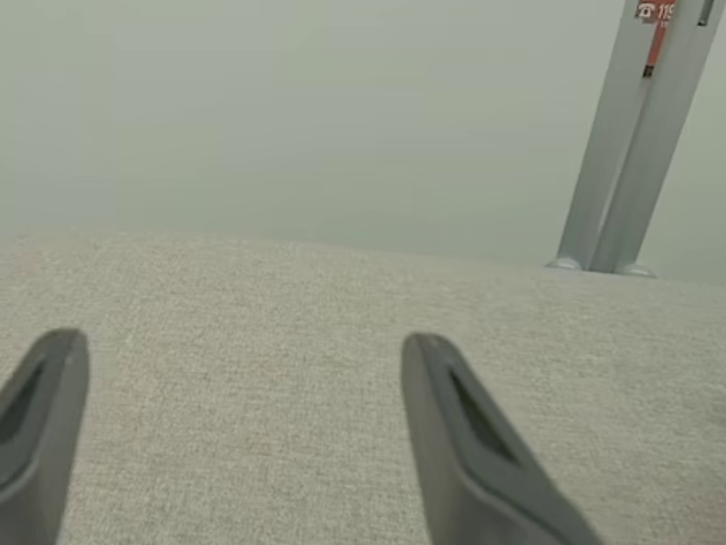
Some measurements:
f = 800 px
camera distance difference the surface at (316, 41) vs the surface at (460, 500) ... 637 millimetres
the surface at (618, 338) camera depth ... 419 millimetres
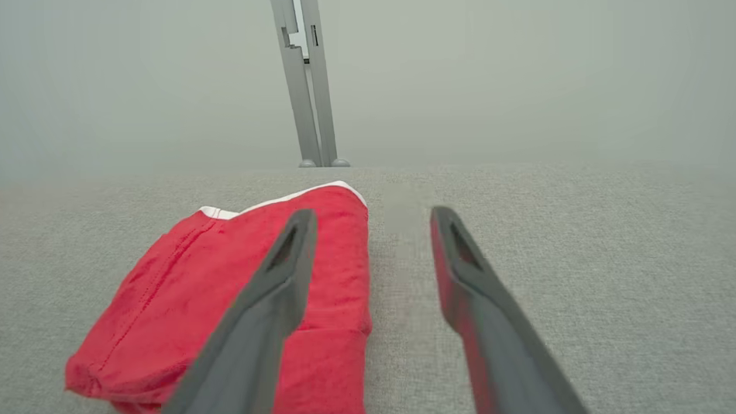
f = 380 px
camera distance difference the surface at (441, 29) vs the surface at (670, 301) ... 386 millimetres
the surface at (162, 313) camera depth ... 219 millimetres
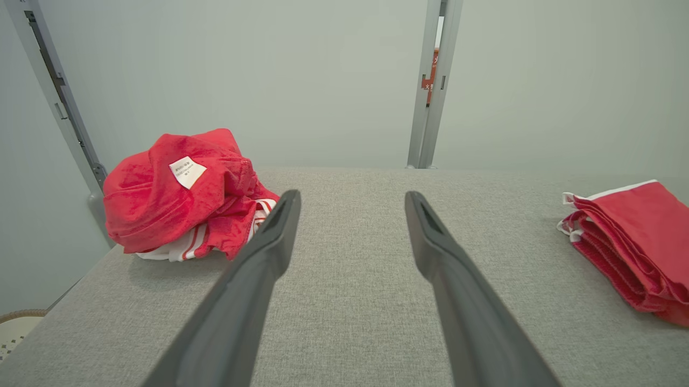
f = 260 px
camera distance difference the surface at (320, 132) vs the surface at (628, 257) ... 530 millimetres
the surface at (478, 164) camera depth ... 802 millimetres
